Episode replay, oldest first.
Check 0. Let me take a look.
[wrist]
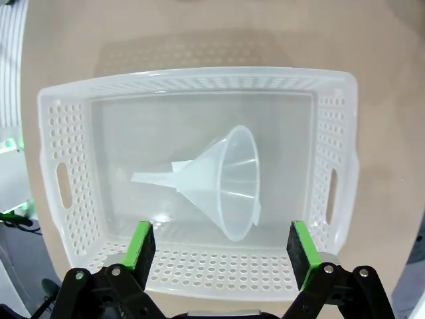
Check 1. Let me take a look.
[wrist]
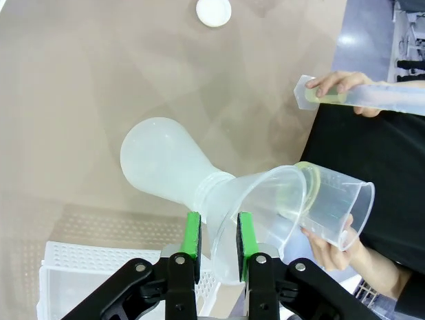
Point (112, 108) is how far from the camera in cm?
~29.4 cm.
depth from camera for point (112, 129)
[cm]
~30.1 cm.
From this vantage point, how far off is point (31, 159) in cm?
~25.0 cm.
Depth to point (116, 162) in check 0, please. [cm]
~27.7 cm.
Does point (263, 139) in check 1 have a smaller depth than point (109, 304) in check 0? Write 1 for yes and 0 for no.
0
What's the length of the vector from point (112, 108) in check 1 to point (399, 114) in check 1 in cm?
~51.7 cm.
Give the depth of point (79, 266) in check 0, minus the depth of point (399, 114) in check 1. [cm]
-15.9 cm.
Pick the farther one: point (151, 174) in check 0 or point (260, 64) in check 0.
Point (151, 174) in check 0.
